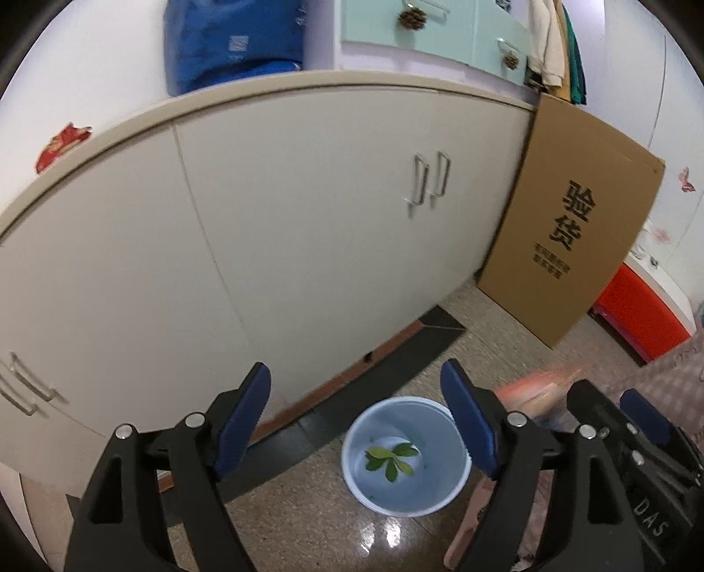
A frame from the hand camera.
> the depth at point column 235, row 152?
22.8 centimetres
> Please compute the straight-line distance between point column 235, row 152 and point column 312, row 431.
71.1 centimetres
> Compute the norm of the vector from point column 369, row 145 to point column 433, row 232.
31.1 centimetres
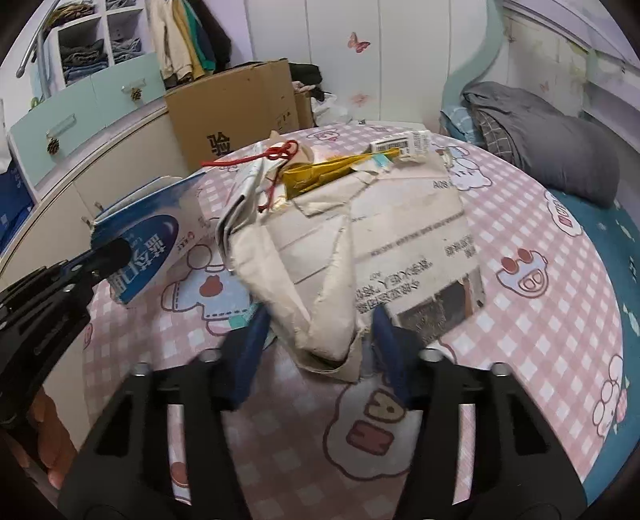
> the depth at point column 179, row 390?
5.7 centimetres
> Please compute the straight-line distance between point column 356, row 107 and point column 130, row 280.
149.0 centimetres
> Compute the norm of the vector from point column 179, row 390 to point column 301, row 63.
154.6 centimetres
